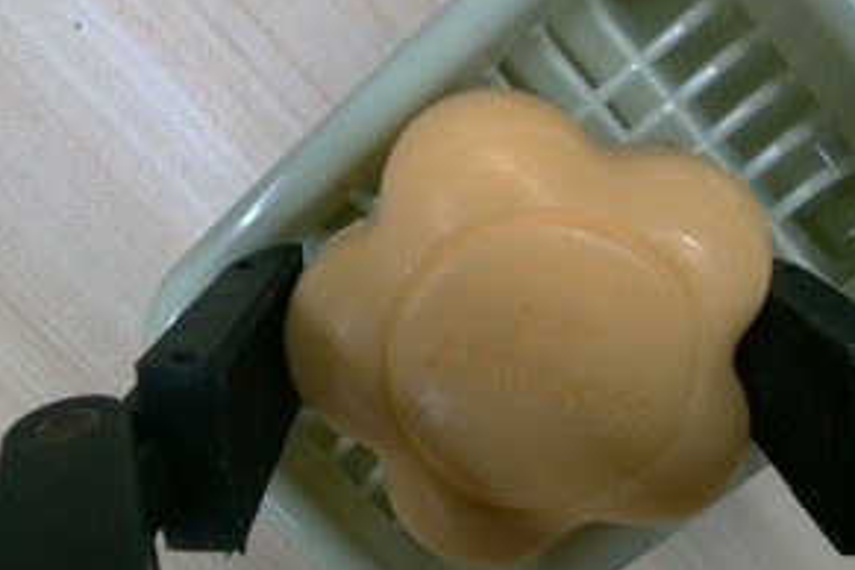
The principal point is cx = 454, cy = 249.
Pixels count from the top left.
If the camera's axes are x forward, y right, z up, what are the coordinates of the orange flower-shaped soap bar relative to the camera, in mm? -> (72, 8, -8)
